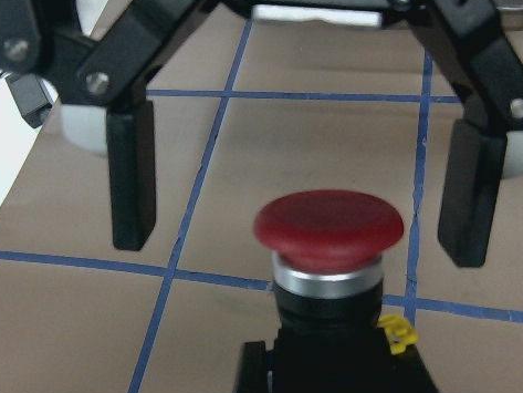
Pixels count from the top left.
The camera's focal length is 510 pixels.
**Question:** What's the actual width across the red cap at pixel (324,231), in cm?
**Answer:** Around 3.9 centimetres, I'd say.

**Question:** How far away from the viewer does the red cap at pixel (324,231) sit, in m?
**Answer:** The depth is 0.128 metres.

